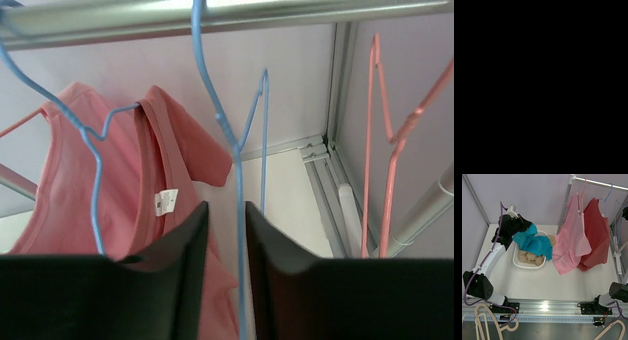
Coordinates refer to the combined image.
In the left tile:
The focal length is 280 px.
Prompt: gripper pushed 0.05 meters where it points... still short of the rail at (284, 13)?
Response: no

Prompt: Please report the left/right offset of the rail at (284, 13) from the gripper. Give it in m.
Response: Looks like 0.023 meters right.

